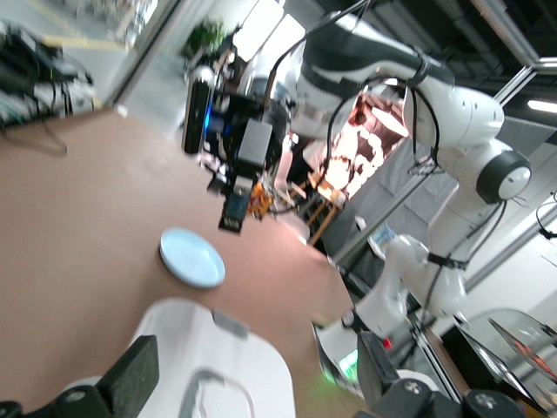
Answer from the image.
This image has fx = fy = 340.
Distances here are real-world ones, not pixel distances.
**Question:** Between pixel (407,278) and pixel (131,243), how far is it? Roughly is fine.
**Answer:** They're about 64 cm apart.

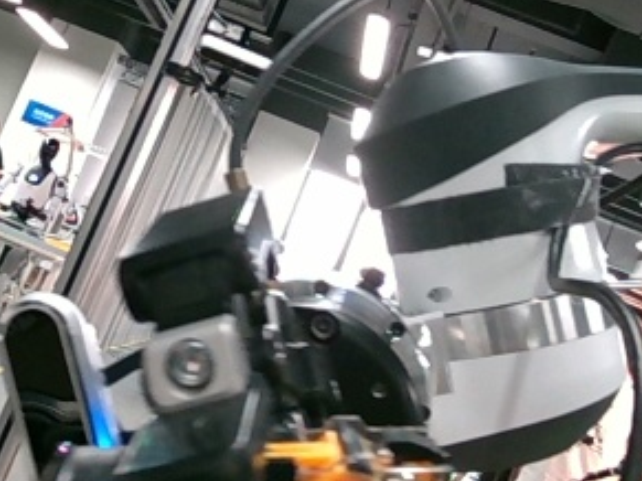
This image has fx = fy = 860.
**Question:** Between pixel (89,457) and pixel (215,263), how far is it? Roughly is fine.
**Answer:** They're about 5 cm apart.

